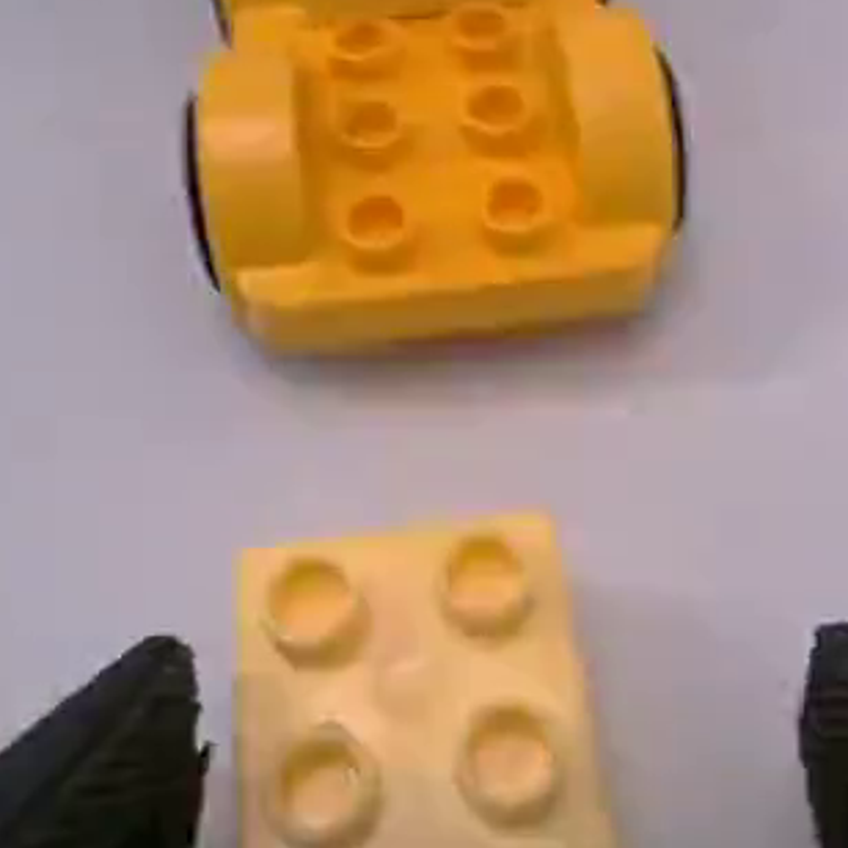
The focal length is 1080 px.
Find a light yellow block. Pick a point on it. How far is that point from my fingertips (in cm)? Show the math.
Where the fingertips would meet: at (506, 692), depth ≈ 9.5 cm
Light yellow block: at (419, 766), depth ≈ 9.1 cm
Ahead = object depth - fingertip depth = 9.1 - 9.5 = -0.4 cm
Right of the fingertips ≈ -0.7 cm
Down from the fingertips ≈ 0.5 cm
Distance = sqrt(ahead^2 + right^2 + down^2) = sqrt((-0.4)^2 + (-0.7)^2 + 0.5^2) = 0.9 cm
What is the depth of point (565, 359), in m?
0.14
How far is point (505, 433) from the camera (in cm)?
13.6
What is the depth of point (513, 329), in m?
0.15
